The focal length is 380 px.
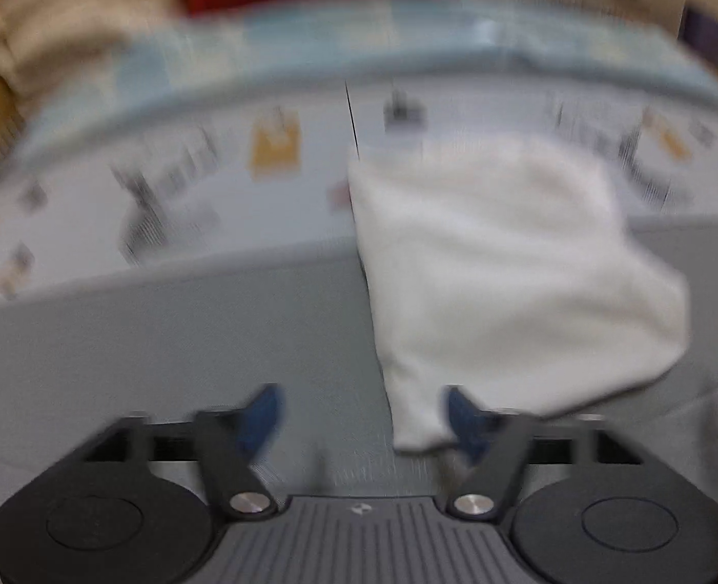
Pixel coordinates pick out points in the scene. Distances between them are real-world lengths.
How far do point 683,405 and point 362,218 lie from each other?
309 mm

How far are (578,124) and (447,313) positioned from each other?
39.7 centimetres

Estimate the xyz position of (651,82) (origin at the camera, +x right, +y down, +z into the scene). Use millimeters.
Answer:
(639, -465, 554)

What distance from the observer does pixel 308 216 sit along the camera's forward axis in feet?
1.108

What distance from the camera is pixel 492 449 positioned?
0.251 ft

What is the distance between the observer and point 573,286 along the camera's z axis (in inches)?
8.89

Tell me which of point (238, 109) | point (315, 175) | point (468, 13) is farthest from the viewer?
point (468, 13)

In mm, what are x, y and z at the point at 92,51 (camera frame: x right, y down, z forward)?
(-597, -540, 564)

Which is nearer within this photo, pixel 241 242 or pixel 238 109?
pixel 241 242

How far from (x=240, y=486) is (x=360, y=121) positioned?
437mm

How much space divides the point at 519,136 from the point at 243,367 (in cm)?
39.1

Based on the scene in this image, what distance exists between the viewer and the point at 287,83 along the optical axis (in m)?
0.509

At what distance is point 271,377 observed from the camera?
0.253m

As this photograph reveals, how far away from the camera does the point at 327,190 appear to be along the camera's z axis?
0.356 metres

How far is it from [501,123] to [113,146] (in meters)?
0.554

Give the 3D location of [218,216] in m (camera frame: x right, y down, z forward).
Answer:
(-0.137, -0.074, 0.348)

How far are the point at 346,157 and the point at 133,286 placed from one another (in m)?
0.250

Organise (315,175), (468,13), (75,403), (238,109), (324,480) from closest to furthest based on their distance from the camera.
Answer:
(324,480) < (75,403) < (315,175) < (238,109) < (468,13)

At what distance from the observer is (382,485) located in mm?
208

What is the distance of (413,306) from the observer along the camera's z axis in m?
0.240

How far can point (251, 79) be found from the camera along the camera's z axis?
525 mm

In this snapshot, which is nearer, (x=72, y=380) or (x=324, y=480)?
(x=324, y=480)

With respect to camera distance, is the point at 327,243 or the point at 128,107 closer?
the point at 327,243
